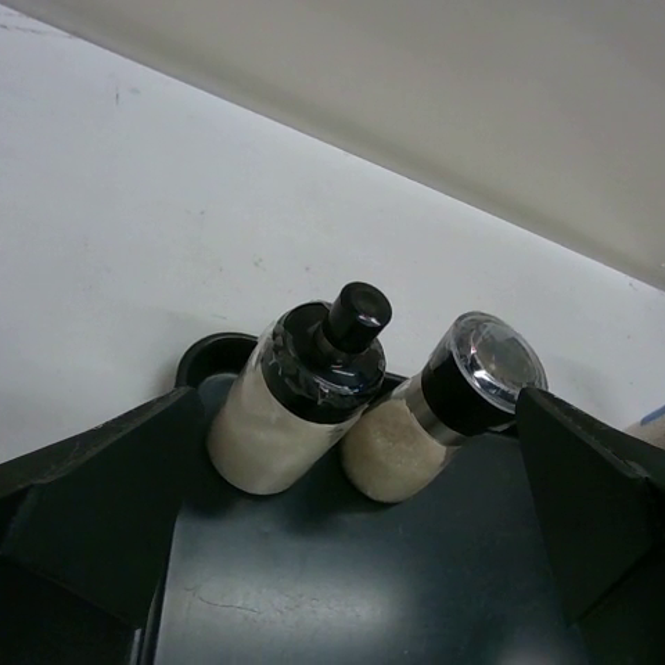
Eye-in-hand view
* **L/R offset from the fingertips to the black tray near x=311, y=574:** 3.0 centimeters left
* **the black cap near x=360, y=312 separation from fingertips:** 8.4 centimeters
* **remaining gripper advance to the black tray:** 0.8 centimeters
